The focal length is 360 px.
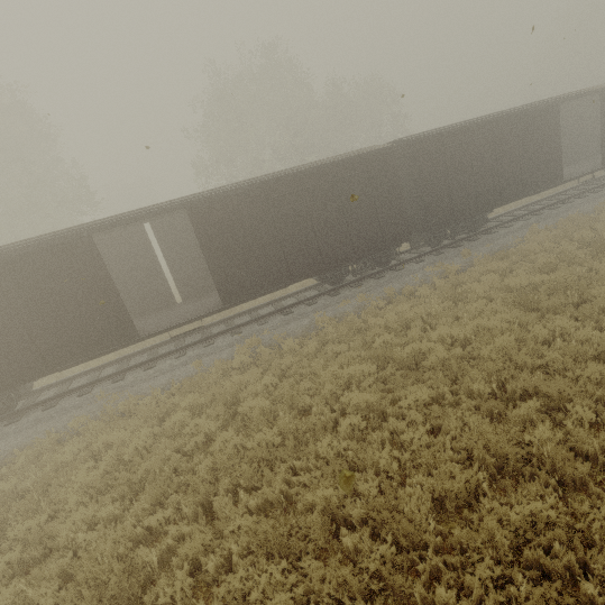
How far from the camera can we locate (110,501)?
286 inches

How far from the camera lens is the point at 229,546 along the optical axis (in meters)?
5.27

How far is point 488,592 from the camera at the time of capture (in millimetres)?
3793

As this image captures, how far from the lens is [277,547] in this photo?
200 inches

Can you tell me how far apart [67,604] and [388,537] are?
15.2 feet

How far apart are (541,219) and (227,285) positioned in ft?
48.5

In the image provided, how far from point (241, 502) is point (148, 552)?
147cm

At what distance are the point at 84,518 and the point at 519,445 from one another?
25.4ft

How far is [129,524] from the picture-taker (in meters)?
6.44

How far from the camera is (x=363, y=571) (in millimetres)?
4362

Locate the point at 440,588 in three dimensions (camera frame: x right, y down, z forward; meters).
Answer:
(1.56, 3.24, 3.90)

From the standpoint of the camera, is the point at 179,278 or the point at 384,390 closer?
the point at 384,390

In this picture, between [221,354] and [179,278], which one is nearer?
[221,354]

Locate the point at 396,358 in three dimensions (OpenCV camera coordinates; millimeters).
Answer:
(2335, 1387, 8700)

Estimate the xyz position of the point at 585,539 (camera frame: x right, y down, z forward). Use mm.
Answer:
(3466, 2901, 4150)

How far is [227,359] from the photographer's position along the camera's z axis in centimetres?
1126

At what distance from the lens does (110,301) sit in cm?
1132

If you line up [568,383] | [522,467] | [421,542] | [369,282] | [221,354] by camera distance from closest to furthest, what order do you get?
[421,542], [522,467], [568,383], [221,354], [369,282]

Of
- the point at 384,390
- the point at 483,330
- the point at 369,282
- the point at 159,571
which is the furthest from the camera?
the point at 369,282

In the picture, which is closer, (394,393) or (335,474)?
(335,474)

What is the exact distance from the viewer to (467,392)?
23.3 feet

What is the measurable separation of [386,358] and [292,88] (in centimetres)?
2957
